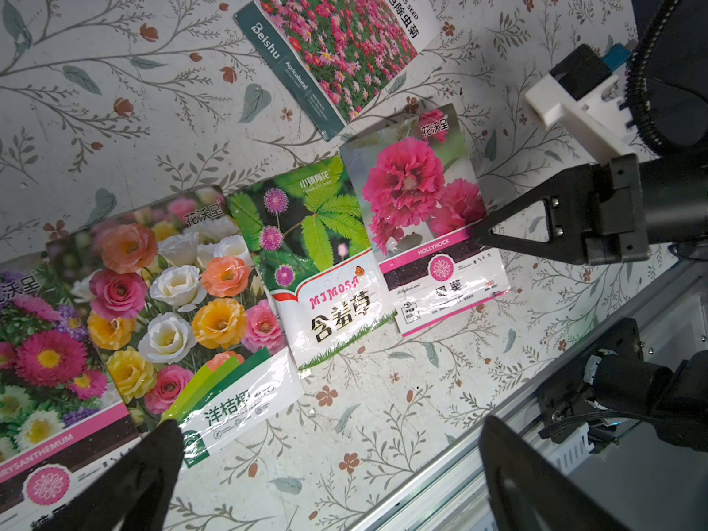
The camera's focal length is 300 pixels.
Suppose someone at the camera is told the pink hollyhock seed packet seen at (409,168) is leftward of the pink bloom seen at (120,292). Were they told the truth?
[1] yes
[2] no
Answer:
2
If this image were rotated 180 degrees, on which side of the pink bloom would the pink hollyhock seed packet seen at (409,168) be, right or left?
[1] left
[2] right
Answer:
1
